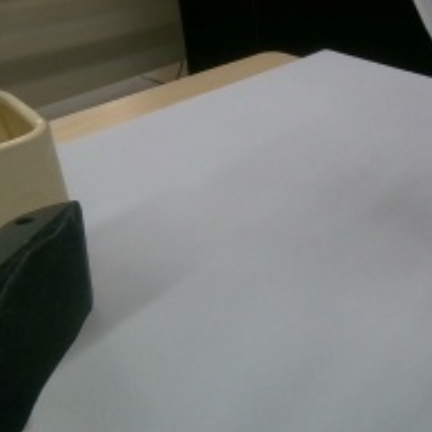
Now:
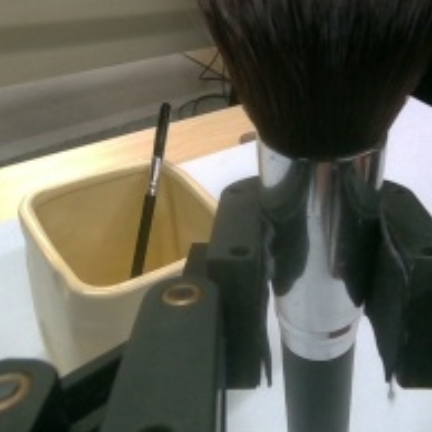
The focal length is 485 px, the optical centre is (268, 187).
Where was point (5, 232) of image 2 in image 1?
out of view
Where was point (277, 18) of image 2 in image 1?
moved
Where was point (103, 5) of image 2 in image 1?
[53, 37]
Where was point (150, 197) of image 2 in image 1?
out of view
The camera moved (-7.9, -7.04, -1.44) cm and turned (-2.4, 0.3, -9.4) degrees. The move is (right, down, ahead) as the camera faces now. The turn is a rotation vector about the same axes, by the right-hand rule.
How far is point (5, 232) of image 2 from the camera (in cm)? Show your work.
Match in image 1: out of view, so can't triangulate
Depth by eye: about 34.6 cm
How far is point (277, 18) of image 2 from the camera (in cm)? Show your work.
Match in image 1: it moved, so can't triangulate
Depth by eye: about 6.5 cm
